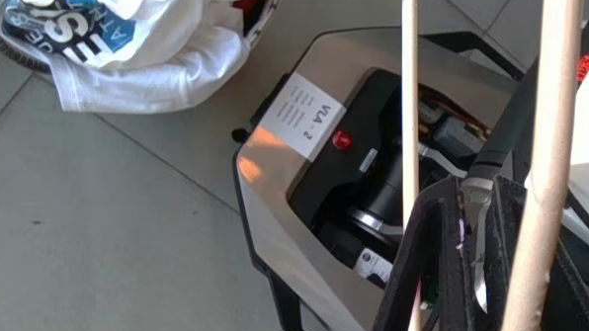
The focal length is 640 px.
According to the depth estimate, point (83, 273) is 1147 mm from the camera.
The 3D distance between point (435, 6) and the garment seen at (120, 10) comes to 695 mm.
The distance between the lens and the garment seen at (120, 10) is 791 mm.
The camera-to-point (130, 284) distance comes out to 1158 mm.
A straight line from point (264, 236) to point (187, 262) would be 260 mm long.
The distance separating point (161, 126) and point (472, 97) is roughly 536 mm.
